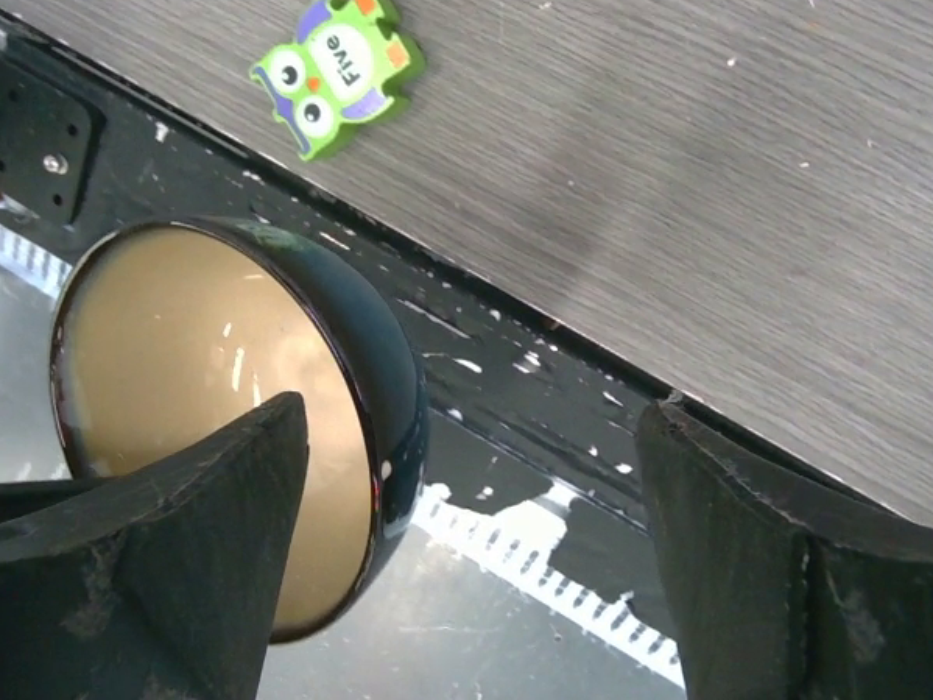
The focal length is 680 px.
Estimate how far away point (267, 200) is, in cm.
33.5
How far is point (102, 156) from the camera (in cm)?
35.5
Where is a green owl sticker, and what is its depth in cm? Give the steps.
Position in the image: (329, 75)
Edge pixels: (275, 107), (394, 31)
Apparent size = √((394 − 275)² + (107 − 31)²) = 141 px
Real size ≈ 6.4 cm
Distance from the camera = focal length × real size ÷ apparent size = 680 × 6.4 ÷ 141 = 30.9 cm
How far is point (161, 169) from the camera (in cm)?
34.6
